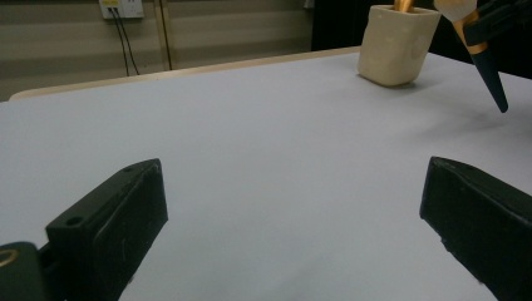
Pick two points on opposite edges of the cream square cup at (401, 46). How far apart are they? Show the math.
Actual size ≈ 9.6 cm
Edges: (364, 37), (426, 52)
Size in pixels = √((426 - 364)² + (52 - 37)²) = 64 px
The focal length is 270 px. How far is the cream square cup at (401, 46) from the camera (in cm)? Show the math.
Depth = focal length · actual size / size in pixels = 270 · 9.6 / 64 = 40.5 cm
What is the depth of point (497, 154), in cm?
28.9
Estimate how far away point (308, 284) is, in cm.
16.5
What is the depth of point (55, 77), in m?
1.215
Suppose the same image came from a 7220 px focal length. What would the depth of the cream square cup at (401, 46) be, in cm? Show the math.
Depth = focal length · actual size / size in pixels = 7220 · 9.6 / 64 = 1083.0 cm
